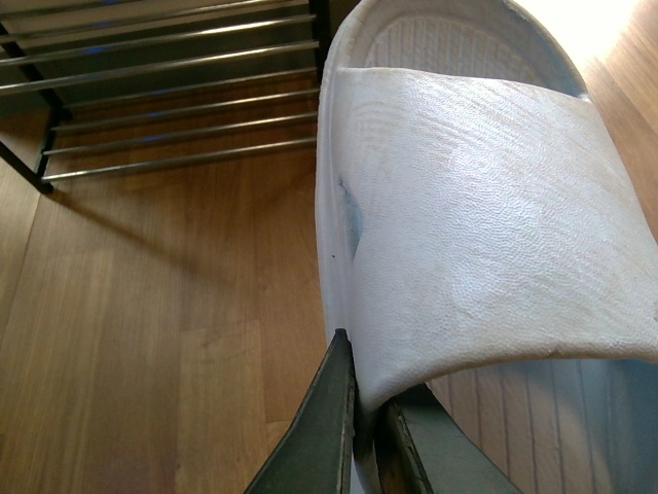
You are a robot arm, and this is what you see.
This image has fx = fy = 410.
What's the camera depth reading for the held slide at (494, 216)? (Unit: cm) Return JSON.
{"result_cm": 7.8}
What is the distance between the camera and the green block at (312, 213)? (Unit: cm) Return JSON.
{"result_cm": null}
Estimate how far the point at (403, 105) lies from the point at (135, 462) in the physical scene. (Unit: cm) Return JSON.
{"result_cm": 51.3}
